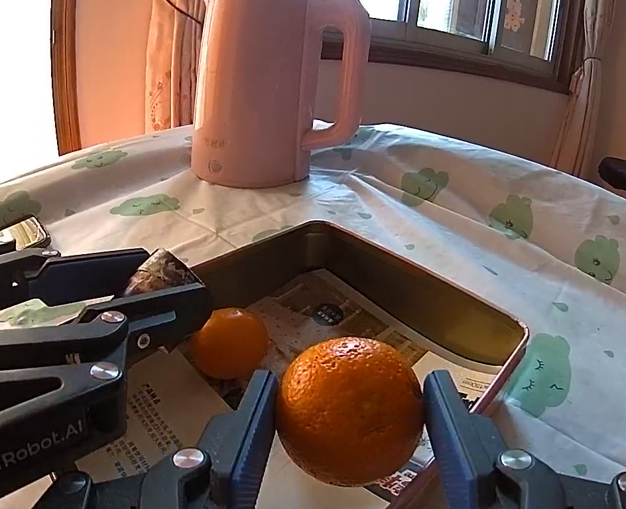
[INFO] less depth (pixel 390,370 vs pixel 562,38): Pixel 390,370
[INFO] line length pixel 390,370 to pixel 325,43: 1.208 m
[INFO] camera-to-pixel 369,271 distance: 0.242 m
[INFO] pixel 469,45 to pixel 126,486 dist: 1.808 m
